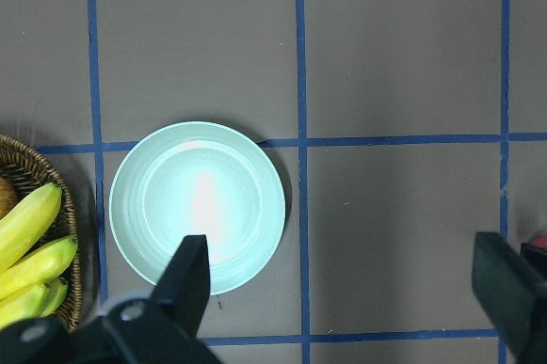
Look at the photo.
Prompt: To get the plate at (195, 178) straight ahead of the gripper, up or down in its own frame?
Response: down

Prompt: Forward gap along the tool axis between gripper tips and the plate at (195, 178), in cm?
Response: 33.9 cm

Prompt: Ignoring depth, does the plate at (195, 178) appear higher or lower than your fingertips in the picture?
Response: higher

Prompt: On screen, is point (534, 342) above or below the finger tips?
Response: below

